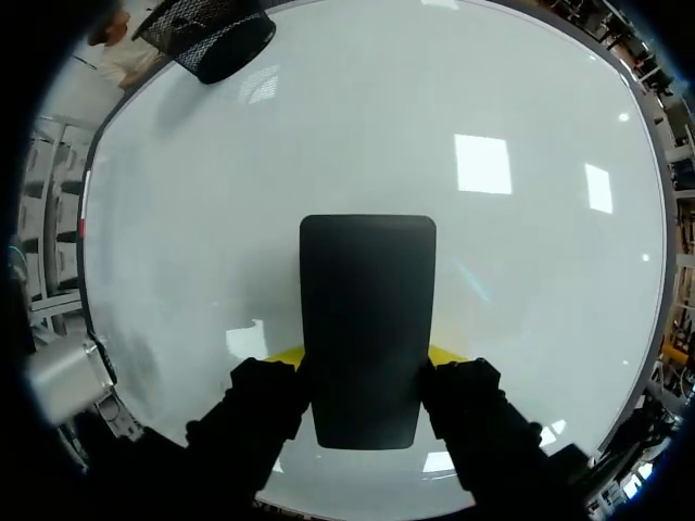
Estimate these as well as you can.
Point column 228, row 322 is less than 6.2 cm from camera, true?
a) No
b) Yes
a
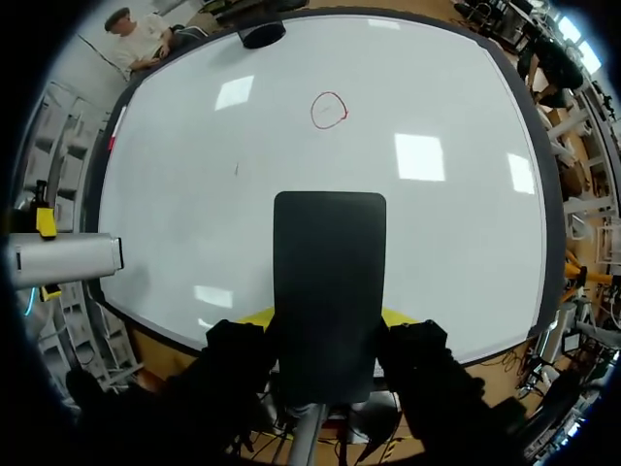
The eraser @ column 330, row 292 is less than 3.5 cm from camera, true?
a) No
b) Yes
a
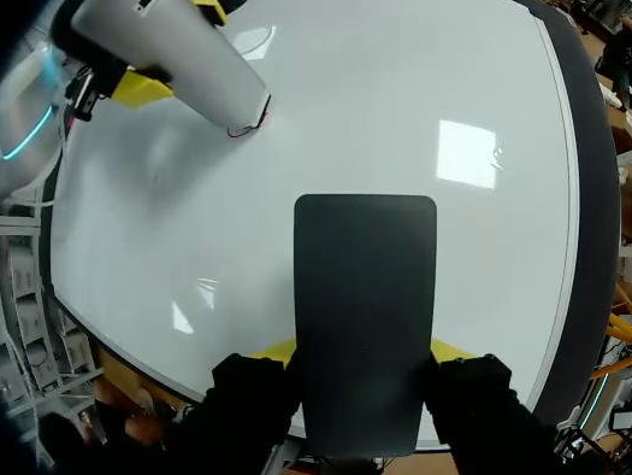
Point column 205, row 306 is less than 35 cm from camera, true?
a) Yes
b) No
a
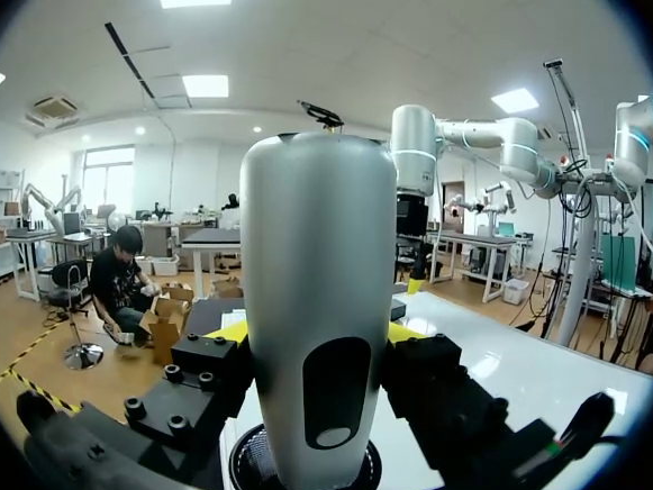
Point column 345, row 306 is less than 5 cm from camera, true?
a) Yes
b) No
b
